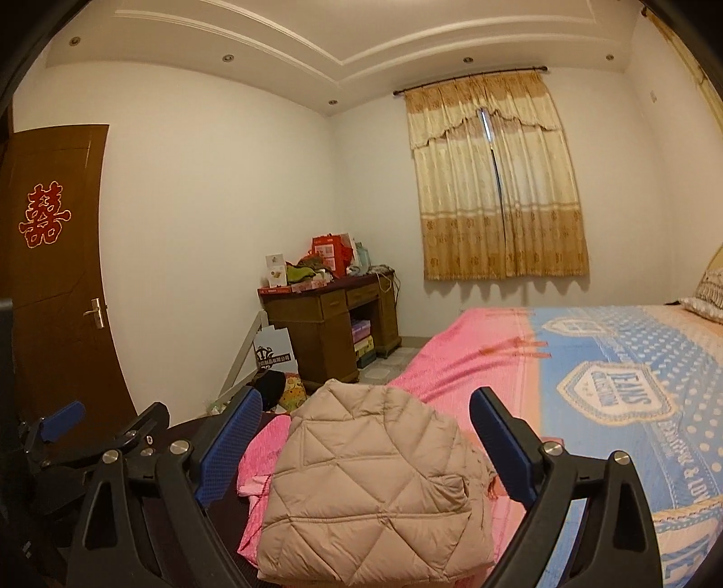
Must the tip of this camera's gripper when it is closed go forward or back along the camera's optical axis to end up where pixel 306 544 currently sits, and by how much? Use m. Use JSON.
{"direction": "forward", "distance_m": 0.075}

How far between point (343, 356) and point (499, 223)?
5.365 ft

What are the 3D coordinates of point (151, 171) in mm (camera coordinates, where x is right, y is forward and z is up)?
(-1350, 1181, 862)

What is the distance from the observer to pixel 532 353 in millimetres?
807

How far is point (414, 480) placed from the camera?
0.277 m

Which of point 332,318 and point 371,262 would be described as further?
point 371,262

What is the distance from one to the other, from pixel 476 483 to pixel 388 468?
130 mm

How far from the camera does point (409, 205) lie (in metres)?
2.450

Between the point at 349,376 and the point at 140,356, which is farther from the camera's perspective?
the point at 349,376

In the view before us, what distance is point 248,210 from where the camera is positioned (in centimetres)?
189.2

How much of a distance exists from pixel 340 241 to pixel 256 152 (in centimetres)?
110.7

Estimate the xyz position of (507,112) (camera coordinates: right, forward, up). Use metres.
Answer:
(1.199, 1.691, 1.669)

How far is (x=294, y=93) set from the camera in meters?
2.025

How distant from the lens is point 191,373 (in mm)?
1518

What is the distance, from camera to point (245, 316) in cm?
191.4

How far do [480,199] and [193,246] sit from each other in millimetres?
2206

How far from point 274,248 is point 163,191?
1.043m

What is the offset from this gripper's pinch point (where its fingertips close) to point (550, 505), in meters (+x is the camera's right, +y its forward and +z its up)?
(0.051, -0.079, -0.019)

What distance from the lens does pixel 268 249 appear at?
2.089 metres

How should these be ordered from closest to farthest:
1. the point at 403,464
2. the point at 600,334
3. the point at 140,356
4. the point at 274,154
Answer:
the point at 403,464 < the point at 600,334 < the point at 140,356 < the point at 274,154

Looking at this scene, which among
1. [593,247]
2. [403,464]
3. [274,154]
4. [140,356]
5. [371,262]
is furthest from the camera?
[371,262]

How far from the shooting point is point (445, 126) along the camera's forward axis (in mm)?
2015

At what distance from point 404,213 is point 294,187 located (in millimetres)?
1044

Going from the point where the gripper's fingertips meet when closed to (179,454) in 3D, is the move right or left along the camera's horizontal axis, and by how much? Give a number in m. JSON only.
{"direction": "left", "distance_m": 0.064}

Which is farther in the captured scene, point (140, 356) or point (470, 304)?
point (470, 304)

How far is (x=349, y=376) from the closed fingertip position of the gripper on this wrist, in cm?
196.8

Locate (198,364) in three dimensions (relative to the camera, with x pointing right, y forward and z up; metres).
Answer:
(-1.108, 1.567, -0.362)
